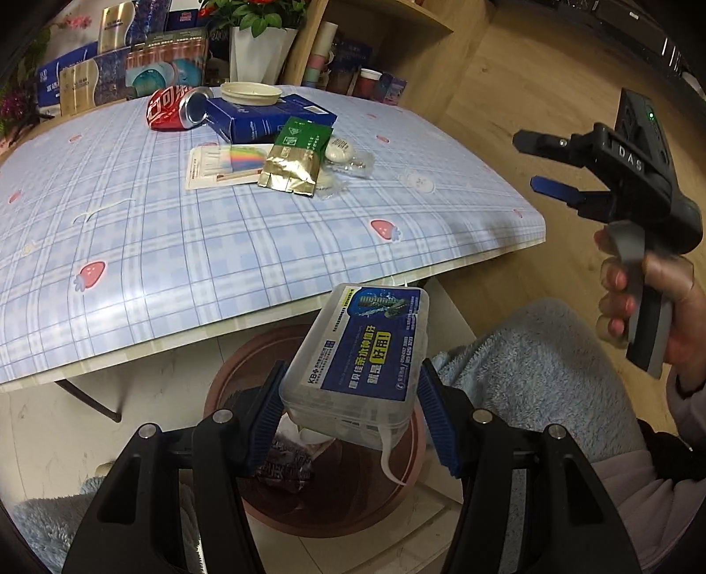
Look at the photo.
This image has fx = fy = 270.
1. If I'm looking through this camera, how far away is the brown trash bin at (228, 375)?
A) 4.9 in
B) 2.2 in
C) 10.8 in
C) 10.8 in
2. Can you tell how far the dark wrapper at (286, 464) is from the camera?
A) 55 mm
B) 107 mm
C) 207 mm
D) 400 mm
D) 400 mm
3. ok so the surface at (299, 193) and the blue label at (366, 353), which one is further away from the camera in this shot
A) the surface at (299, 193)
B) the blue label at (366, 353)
A) the surface at (299, 193)
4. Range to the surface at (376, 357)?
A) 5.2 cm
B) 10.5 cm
B) 10.5 cm
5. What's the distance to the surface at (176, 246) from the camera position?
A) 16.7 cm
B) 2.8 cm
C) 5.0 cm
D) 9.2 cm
A) 16.7 cm
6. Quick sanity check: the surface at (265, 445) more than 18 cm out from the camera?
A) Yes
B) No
B) No
